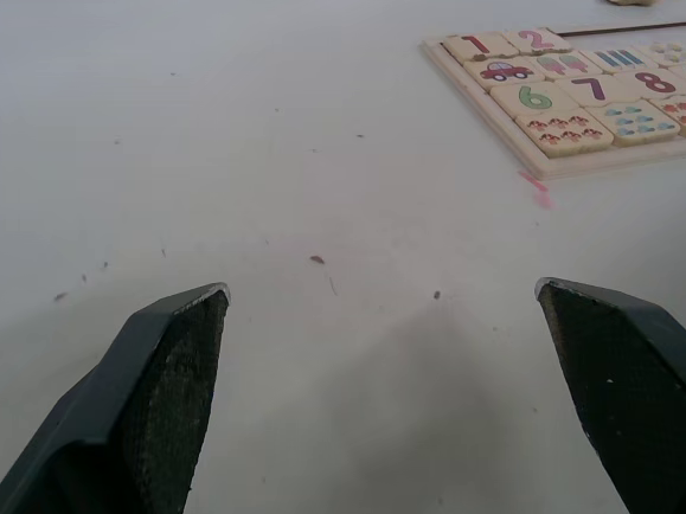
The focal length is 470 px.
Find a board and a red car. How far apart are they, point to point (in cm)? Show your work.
Board: pixel (629, 101), depth ~ 22.3 cm
Red car: pixel (500, 71), depth ~ 23.8 cm
Difference in the image plane ~ 6.1 cm
Depth difference = 23.8 - 22.3 = 1.5 cm
Straight-line distance = sqrt(difference in the image plane**2 + depth difference**2) = sqrt(6.1**2 + 1.5**2) = 6.3 cm
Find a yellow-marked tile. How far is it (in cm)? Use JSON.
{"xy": [563, 133], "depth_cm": 20.1}
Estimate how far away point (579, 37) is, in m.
0.284
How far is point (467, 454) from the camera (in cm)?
11.0
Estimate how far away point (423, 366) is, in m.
0.127
